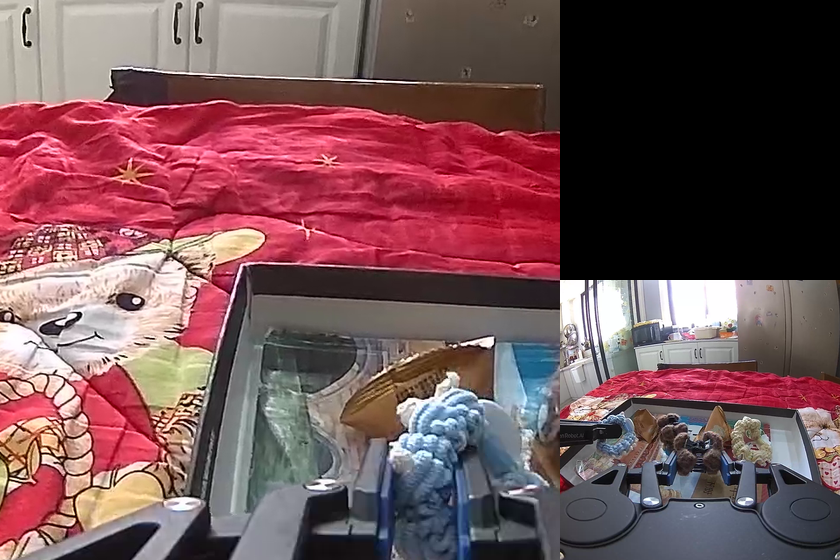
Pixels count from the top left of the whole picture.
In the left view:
Camera distance of the shallow black-rimmed box located at x=517, y=289, in cm? Answer in JSON.

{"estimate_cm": 26.0}

Camera distance of the red teddy-bear quilt located at x=37, y=358, in cm? Answer in JSON.

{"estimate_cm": 27.0}

Camera distance of point x=474, y=378, in cm? Answer in JSON.

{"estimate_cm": 19.9}

Camera distance of point x=78, y=280, in cm? Answer in JSON.

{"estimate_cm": 32.2}

